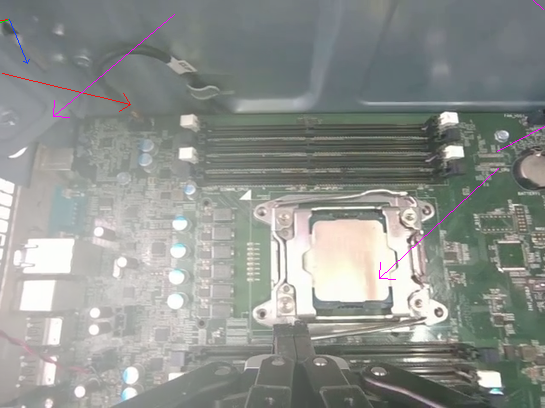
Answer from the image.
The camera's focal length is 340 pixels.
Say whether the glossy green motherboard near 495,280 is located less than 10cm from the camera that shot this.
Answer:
no
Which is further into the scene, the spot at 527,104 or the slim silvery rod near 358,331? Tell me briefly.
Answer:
The spot at 527,104, by depth.
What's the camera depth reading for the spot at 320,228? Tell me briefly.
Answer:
Roughly 18.3cm from the viewpoint.
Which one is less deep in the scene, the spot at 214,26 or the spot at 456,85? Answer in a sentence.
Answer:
The spot at 214,26 is closest.
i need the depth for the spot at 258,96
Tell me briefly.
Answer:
About 20.0cm from the camera.
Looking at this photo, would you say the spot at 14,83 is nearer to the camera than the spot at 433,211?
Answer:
yes
